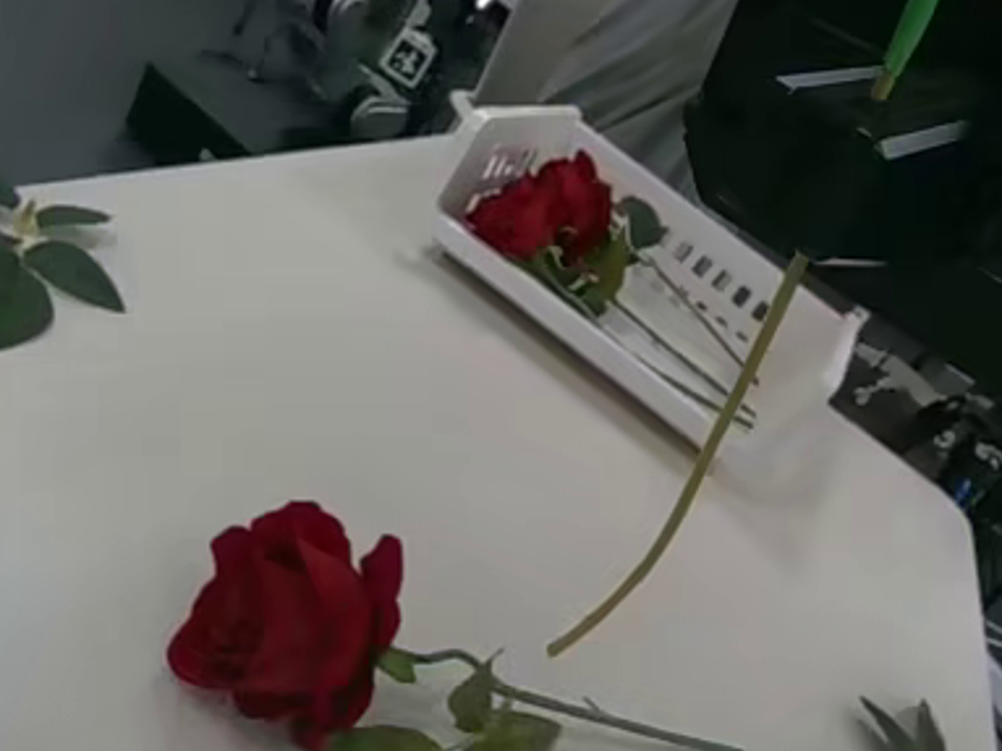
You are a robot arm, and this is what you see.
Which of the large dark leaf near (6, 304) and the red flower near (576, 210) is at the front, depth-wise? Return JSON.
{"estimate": "large dark leaf"}

